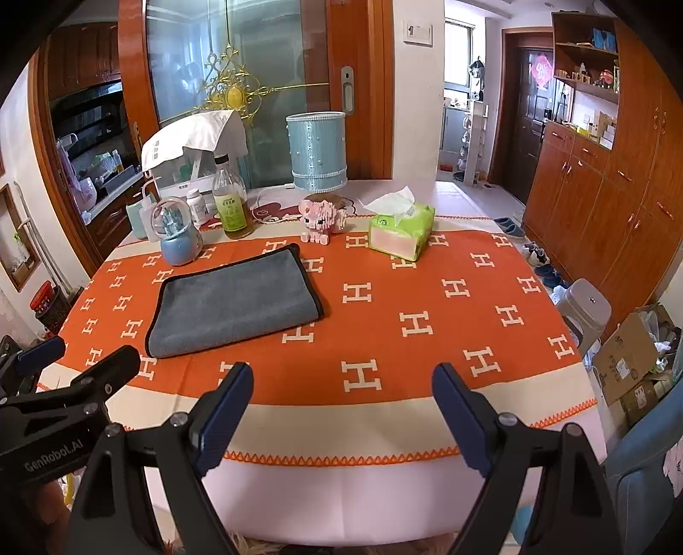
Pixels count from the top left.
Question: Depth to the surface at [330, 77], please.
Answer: 577 mm

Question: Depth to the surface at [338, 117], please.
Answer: 468 mm

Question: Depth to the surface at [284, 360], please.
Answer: 345 mm

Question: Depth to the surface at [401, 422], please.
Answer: 278 mm

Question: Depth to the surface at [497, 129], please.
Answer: 2234 mm

